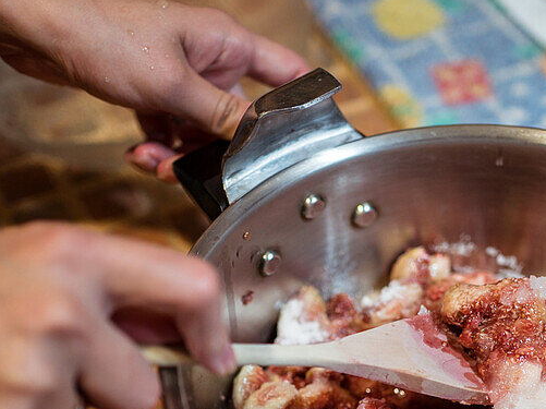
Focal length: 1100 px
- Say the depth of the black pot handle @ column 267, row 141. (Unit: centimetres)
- 45.0 centimetres
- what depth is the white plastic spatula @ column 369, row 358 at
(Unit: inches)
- 17.3 inches
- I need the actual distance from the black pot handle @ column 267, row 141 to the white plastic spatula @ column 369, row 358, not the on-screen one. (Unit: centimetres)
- 9.8 centimetres
